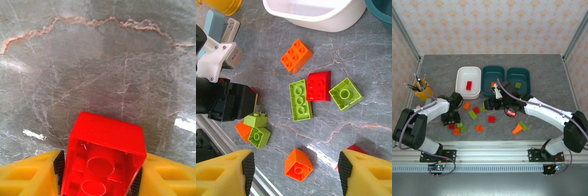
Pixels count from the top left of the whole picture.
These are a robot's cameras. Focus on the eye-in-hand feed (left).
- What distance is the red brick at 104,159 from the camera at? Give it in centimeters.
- Approximately 7.5 centimeters
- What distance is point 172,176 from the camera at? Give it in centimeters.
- Approximately 7.1 centimeters
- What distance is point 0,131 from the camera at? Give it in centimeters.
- Approximately 10.2 centimeters
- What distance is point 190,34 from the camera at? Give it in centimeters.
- Approximately 6.4 centimeters
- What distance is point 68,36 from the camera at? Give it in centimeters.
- Approximately 7.0 centimeters
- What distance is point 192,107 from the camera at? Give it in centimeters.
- Approximately 7.7 centimeters
